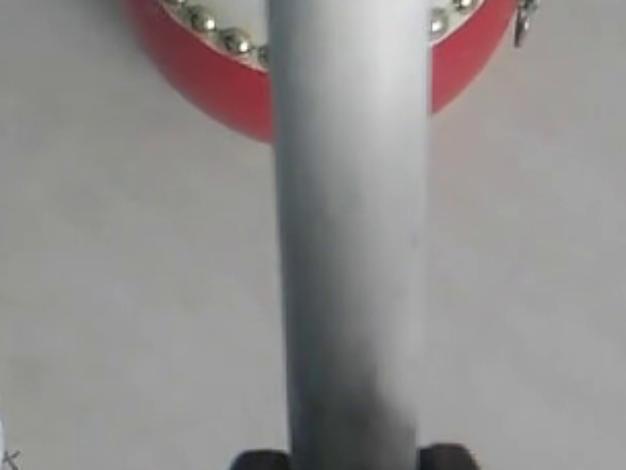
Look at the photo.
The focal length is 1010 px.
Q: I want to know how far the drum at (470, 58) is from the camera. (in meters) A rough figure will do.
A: Somewhere near 0.32 m.
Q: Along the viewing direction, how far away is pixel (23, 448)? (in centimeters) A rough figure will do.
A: Close to 37 cm.
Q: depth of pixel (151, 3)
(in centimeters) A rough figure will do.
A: Maybe 31 cm.
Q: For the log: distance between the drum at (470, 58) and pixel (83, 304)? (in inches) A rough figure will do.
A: The distance is about 7 in.
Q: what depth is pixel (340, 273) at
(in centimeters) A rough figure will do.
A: Roughly 9 cm from the viewpoint.
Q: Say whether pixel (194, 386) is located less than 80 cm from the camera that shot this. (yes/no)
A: Yes
